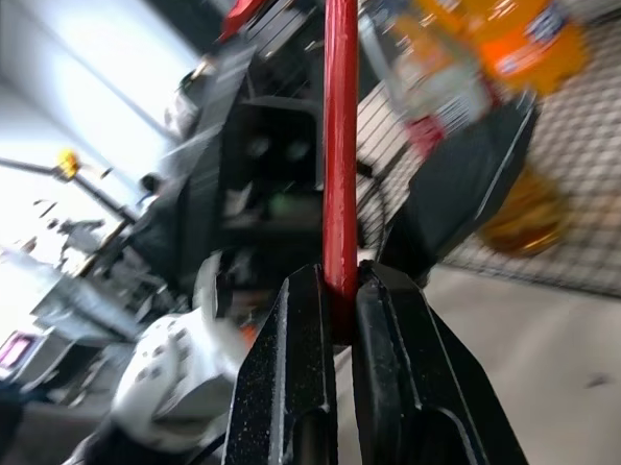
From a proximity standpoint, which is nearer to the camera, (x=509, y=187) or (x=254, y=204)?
(x=509, y=187)

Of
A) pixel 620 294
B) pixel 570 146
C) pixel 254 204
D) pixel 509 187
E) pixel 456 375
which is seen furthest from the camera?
pixel 570 146

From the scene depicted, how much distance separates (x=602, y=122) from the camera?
0.275 m

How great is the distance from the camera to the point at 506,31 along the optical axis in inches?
12.11

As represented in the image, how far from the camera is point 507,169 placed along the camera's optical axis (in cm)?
10.5

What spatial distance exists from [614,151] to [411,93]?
0.456 ft

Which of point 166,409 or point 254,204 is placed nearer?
point 254,204

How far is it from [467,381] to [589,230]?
0.213 m

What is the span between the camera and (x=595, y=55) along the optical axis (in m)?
0.324

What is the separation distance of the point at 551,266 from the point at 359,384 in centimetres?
20.3

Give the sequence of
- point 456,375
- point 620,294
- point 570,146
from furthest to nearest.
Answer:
point 570,146 > point 620,294 > point 456,375

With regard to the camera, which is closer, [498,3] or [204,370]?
[204,370]

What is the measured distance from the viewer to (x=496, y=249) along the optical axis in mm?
253

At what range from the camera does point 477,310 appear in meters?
0.247

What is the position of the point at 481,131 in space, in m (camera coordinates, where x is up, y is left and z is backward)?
(0.026, -0.044, -0.107)

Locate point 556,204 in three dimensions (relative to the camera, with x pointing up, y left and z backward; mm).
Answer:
(15, -137, -232)

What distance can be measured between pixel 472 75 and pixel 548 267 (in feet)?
0.372

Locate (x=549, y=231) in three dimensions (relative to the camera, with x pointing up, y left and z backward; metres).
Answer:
(0.000, -0.135, -0.234)

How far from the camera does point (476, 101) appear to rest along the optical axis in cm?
20.7

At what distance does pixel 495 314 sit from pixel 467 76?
0.131 metres

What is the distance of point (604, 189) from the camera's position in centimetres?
24.0

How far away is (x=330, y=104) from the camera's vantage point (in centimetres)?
9.1

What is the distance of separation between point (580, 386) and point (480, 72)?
0.508 feet
